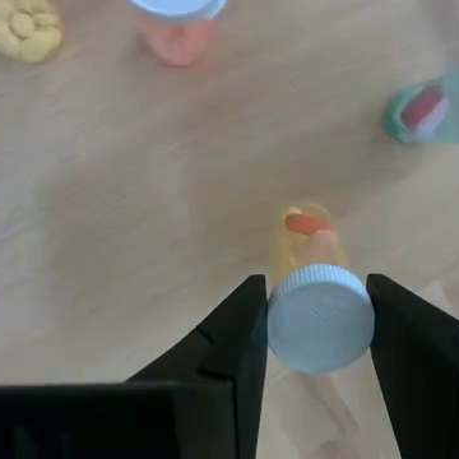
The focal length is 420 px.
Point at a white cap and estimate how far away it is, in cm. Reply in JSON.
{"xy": [321, 311], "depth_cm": 9.9}
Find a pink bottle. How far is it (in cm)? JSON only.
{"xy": [175, 21], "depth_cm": 9.1}
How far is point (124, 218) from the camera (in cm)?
15.1
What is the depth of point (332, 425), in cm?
34.9
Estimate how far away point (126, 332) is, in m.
0.158
